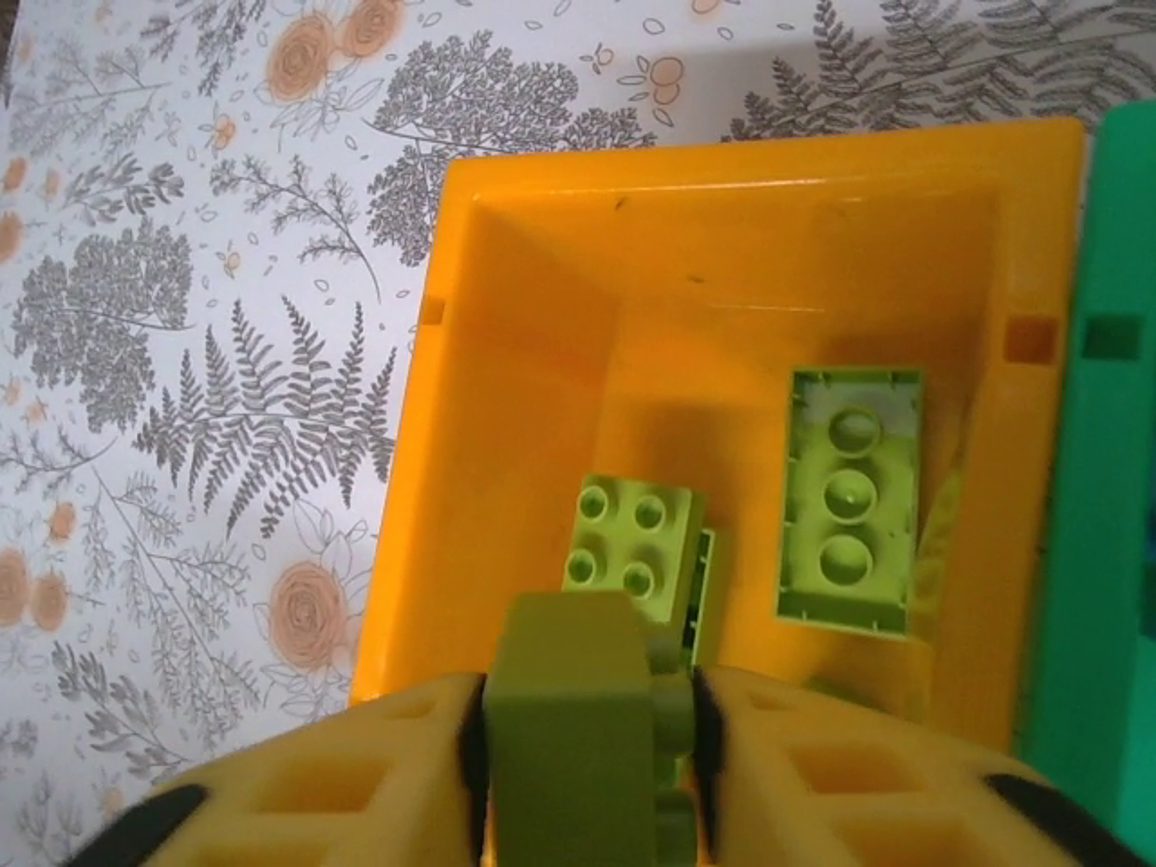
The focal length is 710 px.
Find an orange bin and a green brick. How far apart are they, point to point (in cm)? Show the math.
Orange bin: at (624, 306), depth: about 21.2 cm
Green brick: at (853, 447), depth: about 17.4 cm
Gap across the image: about 6.9 cm
Depth gap = 21.2 - 17.4 = 3.8 cm
Total distance = sqrt(gap across the image^2 + depth gap^2) = sqrt(6.9^2 + 3.8^2) = 7.9 cm
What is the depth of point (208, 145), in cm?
33.0
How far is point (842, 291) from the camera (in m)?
0.170
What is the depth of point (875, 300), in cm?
17.1
